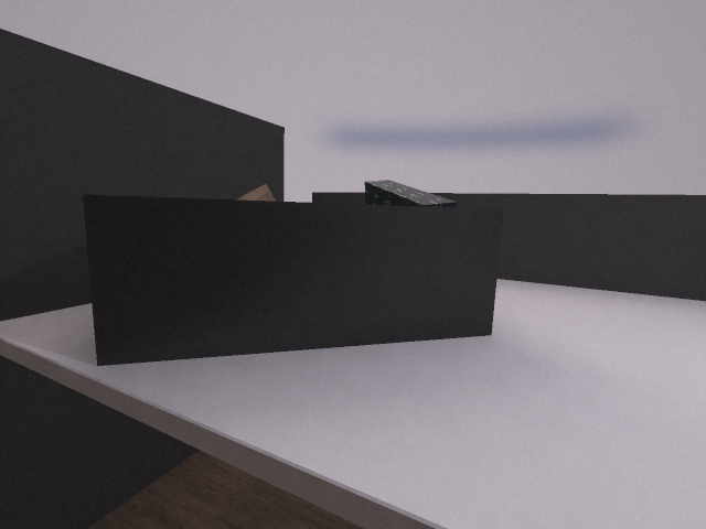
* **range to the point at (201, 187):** 115.8 cm.
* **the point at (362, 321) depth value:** 55.2 cm.
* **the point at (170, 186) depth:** 106.1 cm.
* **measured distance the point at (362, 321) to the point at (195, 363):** 24.3 cm.
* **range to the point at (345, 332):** 54.7 cm.
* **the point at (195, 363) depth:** 47.8 cm.
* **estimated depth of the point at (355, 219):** 52.3 cm.
